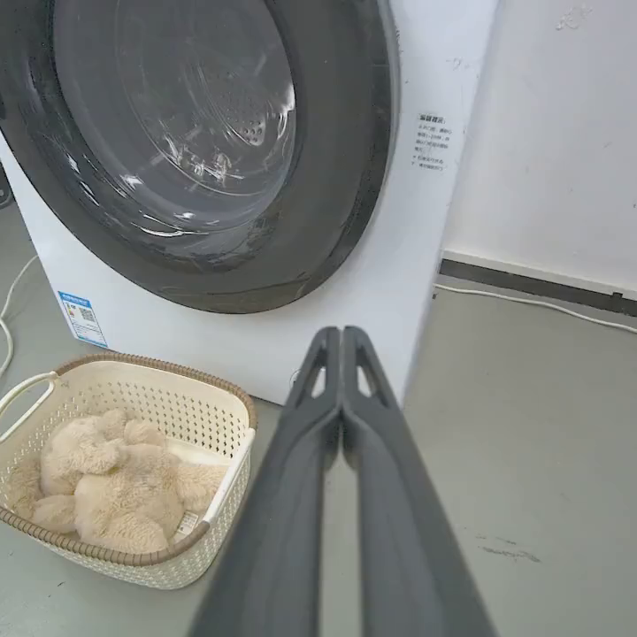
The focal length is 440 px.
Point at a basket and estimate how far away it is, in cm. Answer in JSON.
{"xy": [169, 395], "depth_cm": 61.8}
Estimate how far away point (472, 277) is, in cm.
105.4
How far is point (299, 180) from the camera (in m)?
0.421
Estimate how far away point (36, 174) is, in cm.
53.8
